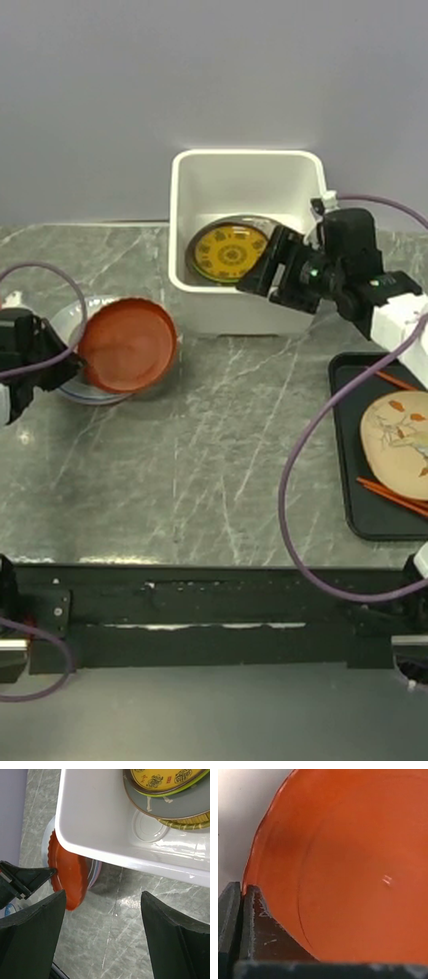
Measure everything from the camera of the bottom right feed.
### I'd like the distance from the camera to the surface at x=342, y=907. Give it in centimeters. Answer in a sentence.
Looking through the camera, the surface at x=342, y=907 is about 18.0 cm away.

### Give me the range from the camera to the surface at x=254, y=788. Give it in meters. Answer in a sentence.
From the lens, the surface at x=254, y=788 is about 0.175 m away.

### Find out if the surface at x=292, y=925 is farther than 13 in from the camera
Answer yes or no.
No.

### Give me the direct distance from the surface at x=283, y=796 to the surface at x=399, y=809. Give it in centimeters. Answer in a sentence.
Measured in 3D, the distance from the surface at x=283, y=796 to the surface at x=399, y=809 is 6.6 cm.

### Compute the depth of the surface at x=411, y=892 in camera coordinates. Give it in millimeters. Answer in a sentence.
The camera sees the surface at x=411, y=892 at a depth of 199 mm.

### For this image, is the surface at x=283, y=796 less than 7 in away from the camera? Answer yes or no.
Yes.

